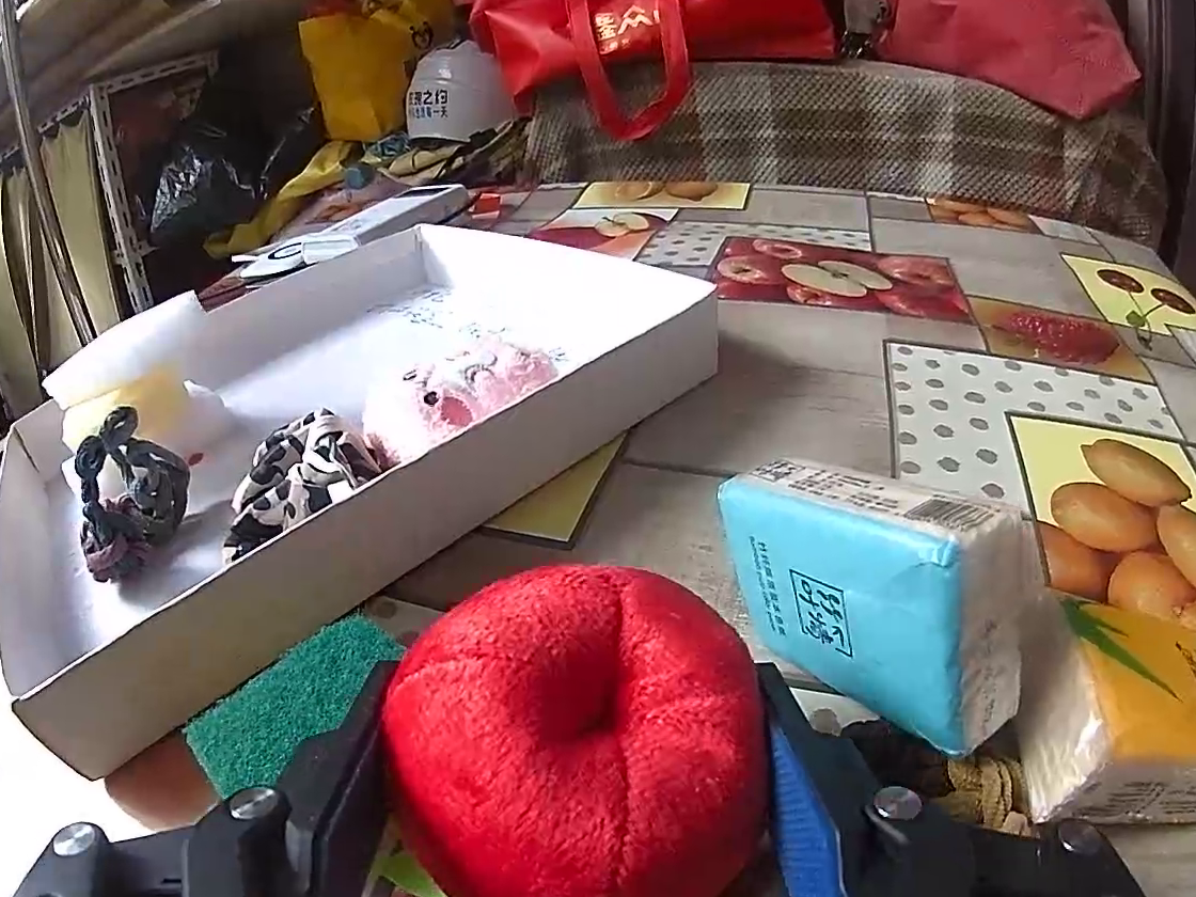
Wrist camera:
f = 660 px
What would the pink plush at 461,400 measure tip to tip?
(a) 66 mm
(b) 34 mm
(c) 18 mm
a

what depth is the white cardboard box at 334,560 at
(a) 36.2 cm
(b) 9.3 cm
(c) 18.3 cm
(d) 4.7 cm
c

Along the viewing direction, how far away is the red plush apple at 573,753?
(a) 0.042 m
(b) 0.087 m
b

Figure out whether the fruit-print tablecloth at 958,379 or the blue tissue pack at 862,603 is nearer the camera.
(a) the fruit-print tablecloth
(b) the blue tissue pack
b

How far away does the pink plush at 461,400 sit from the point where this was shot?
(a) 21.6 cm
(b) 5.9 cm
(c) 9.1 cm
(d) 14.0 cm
a

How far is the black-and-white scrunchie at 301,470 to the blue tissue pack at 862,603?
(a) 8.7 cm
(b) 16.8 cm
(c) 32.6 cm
b

